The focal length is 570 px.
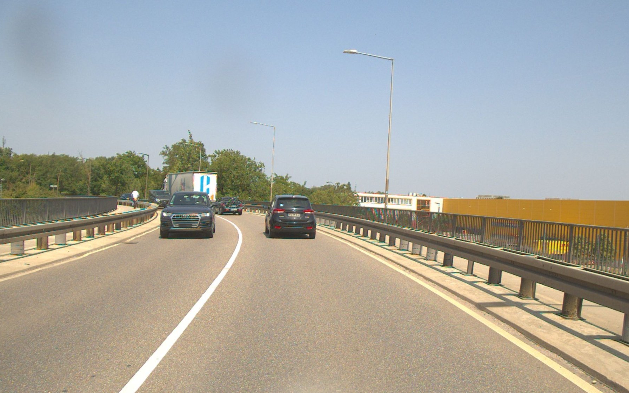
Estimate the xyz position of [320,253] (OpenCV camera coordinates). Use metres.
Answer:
(0.17, 1.53, 15.87)

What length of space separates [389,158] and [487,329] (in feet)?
75.9

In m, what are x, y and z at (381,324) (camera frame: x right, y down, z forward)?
(0.81, 1.48, 6.81)

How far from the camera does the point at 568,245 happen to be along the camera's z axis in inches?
495

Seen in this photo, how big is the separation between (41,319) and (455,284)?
251 inches

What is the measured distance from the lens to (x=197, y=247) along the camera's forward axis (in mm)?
17261

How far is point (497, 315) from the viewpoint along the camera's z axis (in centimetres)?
742

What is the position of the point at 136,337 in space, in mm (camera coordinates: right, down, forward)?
(-1963, 1477, 6291)

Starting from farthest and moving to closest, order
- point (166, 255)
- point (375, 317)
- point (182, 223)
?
point (182, 223)
point (166, 255)
point (375, 317)

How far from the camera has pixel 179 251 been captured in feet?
53.4

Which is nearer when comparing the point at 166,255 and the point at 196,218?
the point at 166,255

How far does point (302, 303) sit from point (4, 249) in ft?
30.6

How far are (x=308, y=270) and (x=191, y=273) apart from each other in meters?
2.43

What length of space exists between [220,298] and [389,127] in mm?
21885

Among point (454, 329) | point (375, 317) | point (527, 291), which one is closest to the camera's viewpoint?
point (454, 329)

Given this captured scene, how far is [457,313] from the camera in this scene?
7.58m

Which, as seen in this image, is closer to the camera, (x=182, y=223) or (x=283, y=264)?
(x=283, y=264)

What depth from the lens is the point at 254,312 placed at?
7687 millimetres

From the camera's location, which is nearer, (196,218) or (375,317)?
(375,317)

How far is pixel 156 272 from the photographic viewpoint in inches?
461

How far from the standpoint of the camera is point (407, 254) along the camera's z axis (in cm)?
1493

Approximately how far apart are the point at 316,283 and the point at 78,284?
4124 millimetres

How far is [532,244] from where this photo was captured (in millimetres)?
14213
